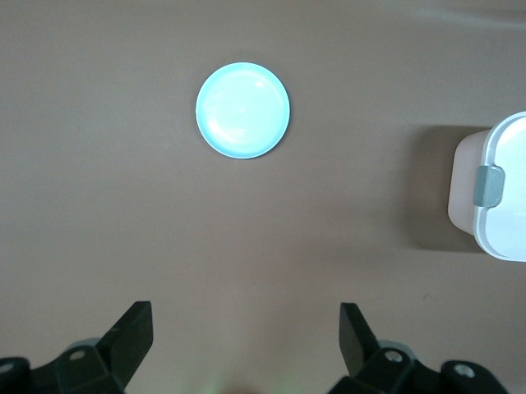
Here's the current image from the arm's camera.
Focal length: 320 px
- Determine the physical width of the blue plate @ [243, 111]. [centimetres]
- Just about 18.8 centimetres.
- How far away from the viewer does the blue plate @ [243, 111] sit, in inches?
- 25.1 inches or so.
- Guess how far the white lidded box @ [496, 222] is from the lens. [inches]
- I'd estimate 19.8 inches.
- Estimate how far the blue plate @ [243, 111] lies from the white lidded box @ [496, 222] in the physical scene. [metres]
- My estimate is 0.483 metres.
